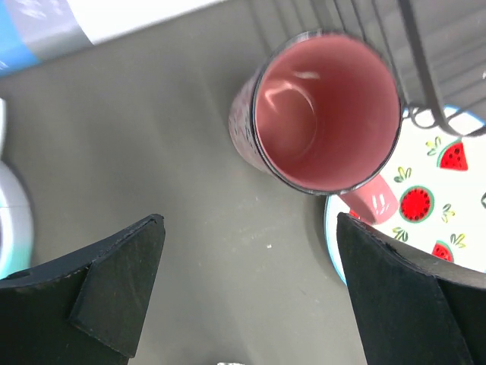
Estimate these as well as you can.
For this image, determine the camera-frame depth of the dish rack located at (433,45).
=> In this image, the depth of the dish rack located at (433,45) is roughly 284 mm.
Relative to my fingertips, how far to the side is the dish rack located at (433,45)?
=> Relative to the jaws, the side-to-side position of the dish rack located at (433,45) is 177 mm to the right.
